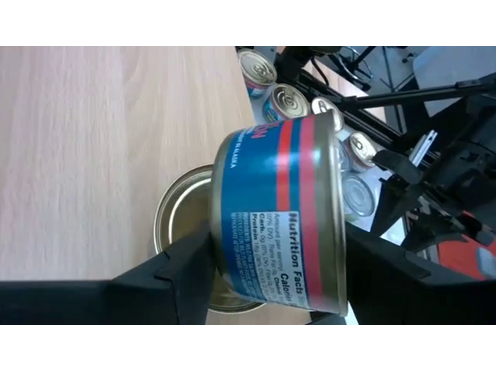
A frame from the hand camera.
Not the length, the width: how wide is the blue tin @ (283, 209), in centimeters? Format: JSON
{"result_cm": 4.3}
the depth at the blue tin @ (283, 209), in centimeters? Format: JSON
{"result_cm": 7.8}
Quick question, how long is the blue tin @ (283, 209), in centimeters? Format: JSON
{"result_cm": 6.6}
